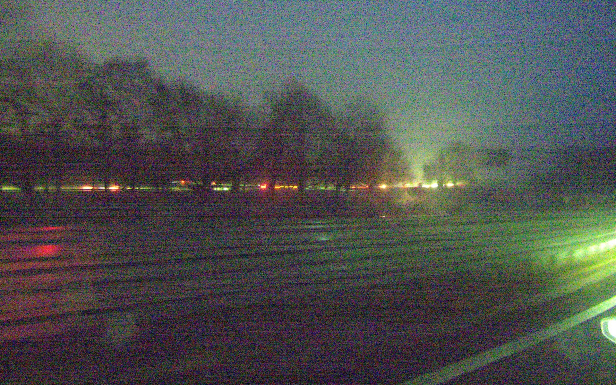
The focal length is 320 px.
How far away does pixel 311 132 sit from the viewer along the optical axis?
3673 centimetres

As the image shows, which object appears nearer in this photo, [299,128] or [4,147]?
[4,147]

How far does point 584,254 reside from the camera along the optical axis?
736 cm

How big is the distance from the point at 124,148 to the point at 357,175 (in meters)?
22.0

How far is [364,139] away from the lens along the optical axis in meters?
33.9

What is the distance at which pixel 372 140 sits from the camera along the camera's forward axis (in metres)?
30.6

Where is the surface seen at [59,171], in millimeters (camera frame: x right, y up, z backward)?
(-19299, 1715, -24338)

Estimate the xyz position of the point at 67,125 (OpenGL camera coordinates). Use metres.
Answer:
(-19.60, 5.41, -25.53)

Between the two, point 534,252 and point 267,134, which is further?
point 267,134

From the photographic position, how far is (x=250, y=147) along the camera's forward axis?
81.7ft

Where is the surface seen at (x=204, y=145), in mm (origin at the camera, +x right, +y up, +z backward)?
(-9042, 4035, -27001)

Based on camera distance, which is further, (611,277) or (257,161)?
(257,161)

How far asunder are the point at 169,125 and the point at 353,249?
71.9 feet

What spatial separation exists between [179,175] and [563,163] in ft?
235

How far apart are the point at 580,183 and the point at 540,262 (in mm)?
65871

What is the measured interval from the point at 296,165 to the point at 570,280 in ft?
108

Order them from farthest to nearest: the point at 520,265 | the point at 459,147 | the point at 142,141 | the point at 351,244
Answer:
1. the point at 459,147
2. the point at 142,141
3. the point at 520,265
4. the point at 351,244

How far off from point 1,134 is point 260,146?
57.6 ft

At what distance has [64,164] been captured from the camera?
22258 mm

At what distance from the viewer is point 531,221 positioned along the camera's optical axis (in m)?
5.42

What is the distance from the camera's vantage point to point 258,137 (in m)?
24.2

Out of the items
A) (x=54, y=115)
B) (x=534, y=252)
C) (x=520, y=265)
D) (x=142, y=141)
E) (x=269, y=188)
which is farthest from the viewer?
(x=269, y=188)

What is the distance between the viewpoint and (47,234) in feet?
7.20
